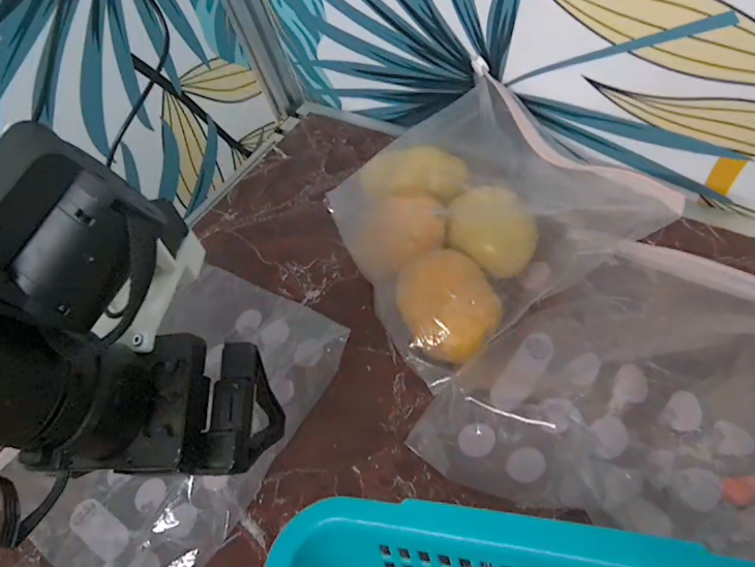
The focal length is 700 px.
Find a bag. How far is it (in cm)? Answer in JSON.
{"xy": [473, 220], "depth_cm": 54.2}
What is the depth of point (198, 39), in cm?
78.0
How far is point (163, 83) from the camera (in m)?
0.762
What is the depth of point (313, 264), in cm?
64.5
